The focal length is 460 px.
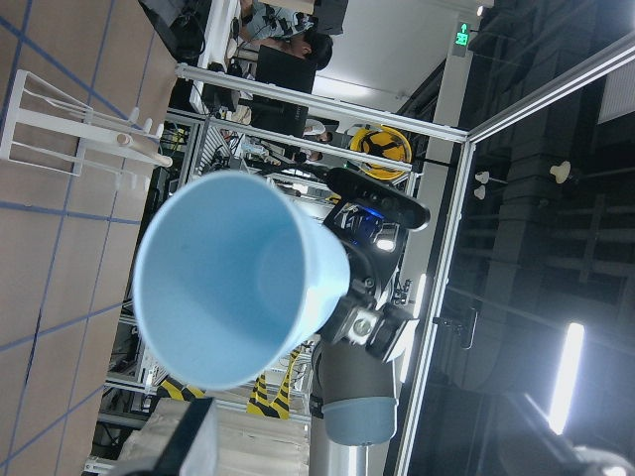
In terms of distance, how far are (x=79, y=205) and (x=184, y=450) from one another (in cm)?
95.3

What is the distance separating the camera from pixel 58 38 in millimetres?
748

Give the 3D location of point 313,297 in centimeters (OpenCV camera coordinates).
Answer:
(-0.3, 2.4, 18.2)

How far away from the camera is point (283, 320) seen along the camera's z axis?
239 millimetres

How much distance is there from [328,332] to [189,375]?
0.468 feet

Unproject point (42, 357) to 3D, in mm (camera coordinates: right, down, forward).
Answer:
(-556, 240, 910)

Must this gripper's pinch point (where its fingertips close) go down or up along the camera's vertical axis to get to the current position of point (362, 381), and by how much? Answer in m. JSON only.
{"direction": "down", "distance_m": 0.075}

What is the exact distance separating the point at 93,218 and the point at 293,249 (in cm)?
93.2

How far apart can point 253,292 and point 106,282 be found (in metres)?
1.071

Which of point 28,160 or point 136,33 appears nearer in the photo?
point 28,160

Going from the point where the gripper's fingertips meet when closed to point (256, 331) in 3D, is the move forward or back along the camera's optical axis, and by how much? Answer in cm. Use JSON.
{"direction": "forward", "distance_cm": 6.2}

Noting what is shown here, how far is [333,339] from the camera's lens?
1.023 ft

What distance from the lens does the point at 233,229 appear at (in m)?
0.218

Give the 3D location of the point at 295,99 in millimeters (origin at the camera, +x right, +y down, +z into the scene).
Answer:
(-77, -397, 1324)

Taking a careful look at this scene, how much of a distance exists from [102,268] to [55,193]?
327 mm

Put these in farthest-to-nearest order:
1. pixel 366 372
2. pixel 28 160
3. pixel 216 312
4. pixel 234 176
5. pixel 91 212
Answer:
pixel 91 212 > pixel 28 160 > pixel 366 372 > pixel 216 312 > pixel 234 176

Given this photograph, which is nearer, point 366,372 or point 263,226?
point 263,226

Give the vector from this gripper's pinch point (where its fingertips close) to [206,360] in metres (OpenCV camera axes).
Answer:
(-0.059, -0.008, 0.028)

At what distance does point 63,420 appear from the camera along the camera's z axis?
3.534 feet

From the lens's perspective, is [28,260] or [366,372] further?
[28,260]

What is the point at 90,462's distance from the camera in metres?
1.287

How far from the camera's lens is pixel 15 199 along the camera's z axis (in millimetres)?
723

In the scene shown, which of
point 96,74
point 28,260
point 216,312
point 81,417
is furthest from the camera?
point 81,417

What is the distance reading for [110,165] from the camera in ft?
3.443

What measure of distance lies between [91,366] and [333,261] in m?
1.166

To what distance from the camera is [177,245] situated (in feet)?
0.654

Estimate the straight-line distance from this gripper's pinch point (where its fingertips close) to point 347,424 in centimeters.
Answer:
30.2
